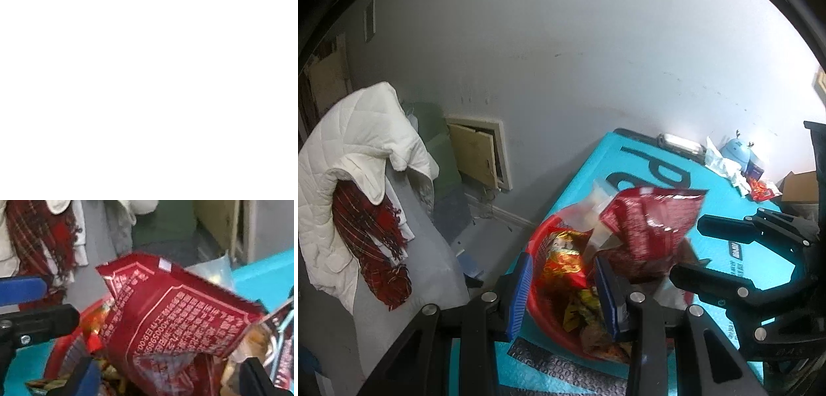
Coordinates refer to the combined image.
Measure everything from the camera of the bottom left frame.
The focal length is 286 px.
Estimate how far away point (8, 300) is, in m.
0.16
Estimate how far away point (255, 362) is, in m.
0.11
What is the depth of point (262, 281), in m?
0.31
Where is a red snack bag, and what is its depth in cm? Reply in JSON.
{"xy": [176, 323], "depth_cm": 12.2}
